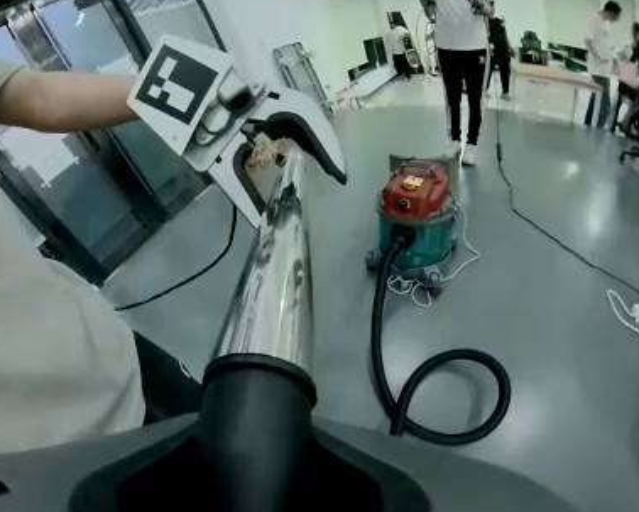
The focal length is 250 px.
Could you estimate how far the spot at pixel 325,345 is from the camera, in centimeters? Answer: approx. 105.5cm
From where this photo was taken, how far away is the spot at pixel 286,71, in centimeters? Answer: approx. 293.7cm
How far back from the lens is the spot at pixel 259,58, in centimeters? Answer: approx. 262.7cm
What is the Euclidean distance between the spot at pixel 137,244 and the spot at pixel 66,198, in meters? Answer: approx. 0.796m
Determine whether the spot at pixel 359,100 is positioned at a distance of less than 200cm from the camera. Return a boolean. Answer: false
